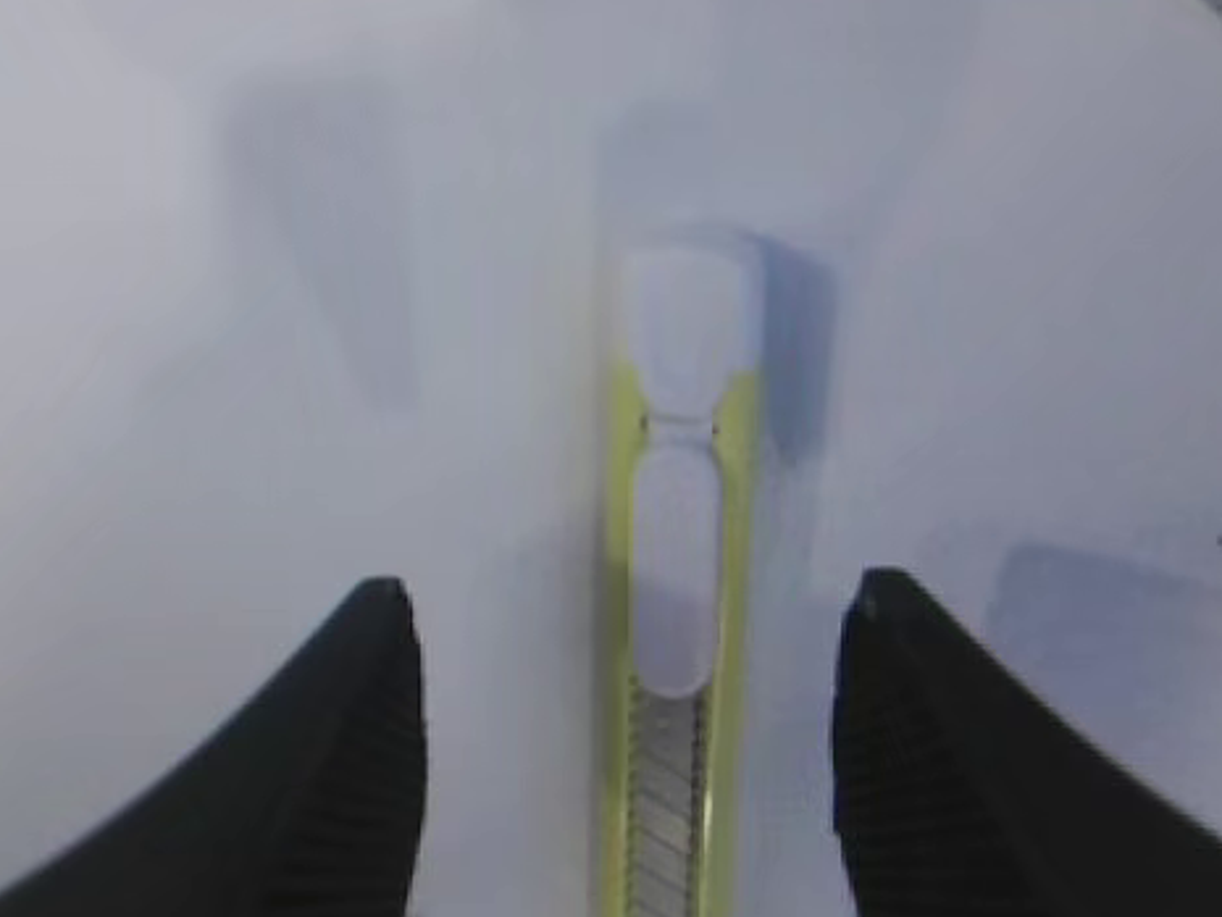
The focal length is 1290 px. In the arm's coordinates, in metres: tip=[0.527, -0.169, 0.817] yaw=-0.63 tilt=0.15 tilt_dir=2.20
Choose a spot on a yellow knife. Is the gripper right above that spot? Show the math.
Yellow knife: pixel (674, 631)
Spot straight below the gripper: (632, 556)
Error right in the image ≈ 0.004 m
Error up in the image ≈ -0.008 m
Image right, in the arm's axes = (cos(yaw), sin(yaw)) = (cos(-0.63), sin(-0.63)) = (0.808, -0.589)
Image up, in the arm's axes = (-sin(yaw), cos(yaw)) = (0.589, 0.808)
Move = error right × image right + error up × image up = 0.004 × (0.808, -0.589) + (-0.008) × (0.589, 0.808) = (-0.001, -0.009) m
Goal = tip + move = (0.527, -0.169) + (-0.001, -0.009) = (0.526, -0.178) m
Length of the move = √((-0.001)² + (-0.009)²) = 0.009 m
Lined up (within 0.02 m)? 0.009 < 0.02, so yes
